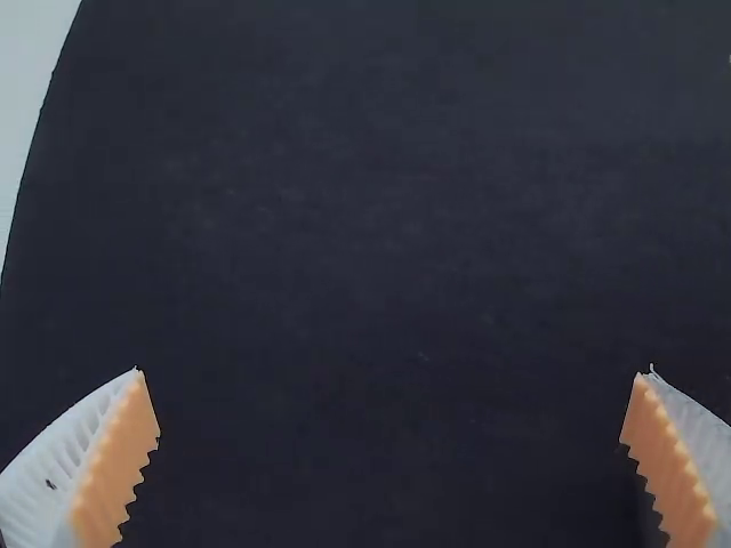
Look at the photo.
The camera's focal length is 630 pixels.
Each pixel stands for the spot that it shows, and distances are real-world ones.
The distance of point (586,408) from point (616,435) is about 2.0 cm.
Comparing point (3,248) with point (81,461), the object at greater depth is point (3,248).
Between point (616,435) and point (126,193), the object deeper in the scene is point (126,193).
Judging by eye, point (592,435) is 27.5 cm from the camera.
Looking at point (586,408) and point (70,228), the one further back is point (70,228).
